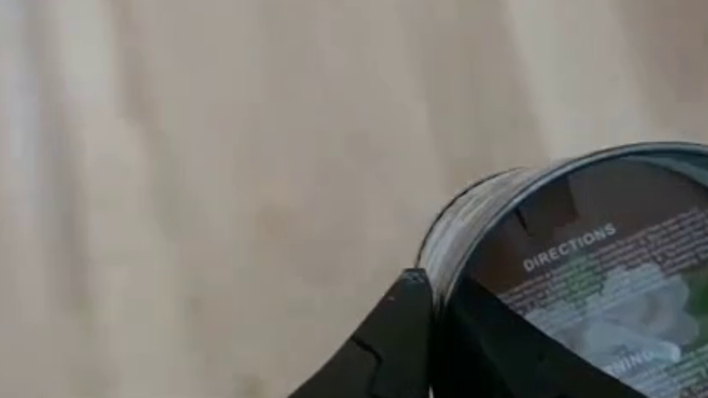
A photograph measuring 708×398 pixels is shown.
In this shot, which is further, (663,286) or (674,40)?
(674,40)

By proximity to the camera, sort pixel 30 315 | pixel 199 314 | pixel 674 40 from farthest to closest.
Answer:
pixel 30 315, pixel 199 314, pixel 674 40

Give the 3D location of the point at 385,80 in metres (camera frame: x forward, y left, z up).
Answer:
(0.272, -0.015, 0.058)

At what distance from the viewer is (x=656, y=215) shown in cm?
10.7

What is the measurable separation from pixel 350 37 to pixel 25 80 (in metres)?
0.190

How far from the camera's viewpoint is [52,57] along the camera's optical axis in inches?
12.52

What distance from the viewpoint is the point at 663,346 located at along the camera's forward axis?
10.5 centimetres

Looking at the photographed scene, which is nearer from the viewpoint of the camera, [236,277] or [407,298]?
[407,298]

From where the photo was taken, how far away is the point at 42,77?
0.318 m

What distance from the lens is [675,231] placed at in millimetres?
106

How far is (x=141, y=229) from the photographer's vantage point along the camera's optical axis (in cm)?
29.4

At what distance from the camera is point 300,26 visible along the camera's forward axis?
0.285m

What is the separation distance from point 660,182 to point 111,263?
0.880 ft

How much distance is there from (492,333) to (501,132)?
194mm

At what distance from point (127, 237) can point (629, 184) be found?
0.256m

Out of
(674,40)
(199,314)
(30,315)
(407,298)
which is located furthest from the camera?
(30,315)

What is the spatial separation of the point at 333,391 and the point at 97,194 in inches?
10.92

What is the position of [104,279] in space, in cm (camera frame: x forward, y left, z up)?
(29.6, 13.0, -4.2)

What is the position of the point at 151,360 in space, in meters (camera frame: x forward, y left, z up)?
(0.285, 0.102, -0.082)

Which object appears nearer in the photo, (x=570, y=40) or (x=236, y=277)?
(x=570, y=40)

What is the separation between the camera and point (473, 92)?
261 millimetres

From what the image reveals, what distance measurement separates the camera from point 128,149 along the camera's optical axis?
301 mm
